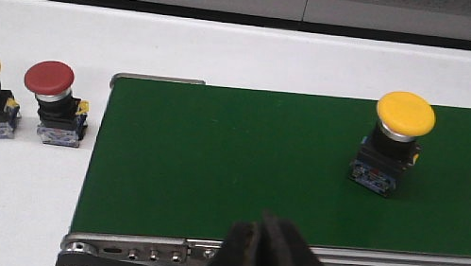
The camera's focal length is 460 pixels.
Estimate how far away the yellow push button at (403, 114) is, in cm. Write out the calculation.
Physical size ≈ 3.7 cm
Edges: (378, 114), (434, 114)
Size in the image = 434 − 378 = 56 px
Distance from the camera = focal length × physical size ÷ size in the image = 460 × 3.7 ÷ 56 = 30.4 cm
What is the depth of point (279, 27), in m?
0.588
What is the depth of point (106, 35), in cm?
53.3
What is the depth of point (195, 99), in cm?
39.3
